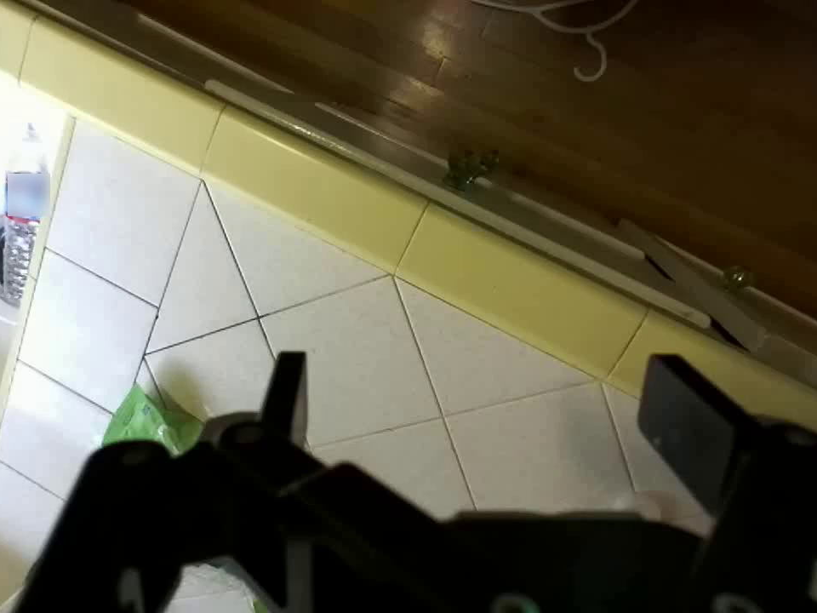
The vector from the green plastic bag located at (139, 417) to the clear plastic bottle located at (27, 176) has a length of 0.317 m.
